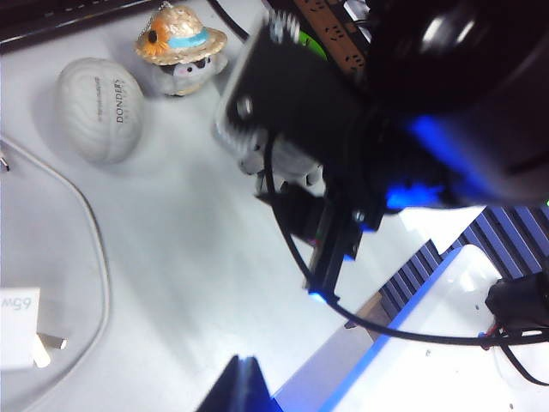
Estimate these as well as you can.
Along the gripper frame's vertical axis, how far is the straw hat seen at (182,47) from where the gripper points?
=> Up: 40 millimetres
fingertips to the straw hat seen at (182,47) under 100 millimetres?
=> No
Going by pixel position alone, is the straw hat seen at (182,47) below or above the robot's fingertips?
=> Above
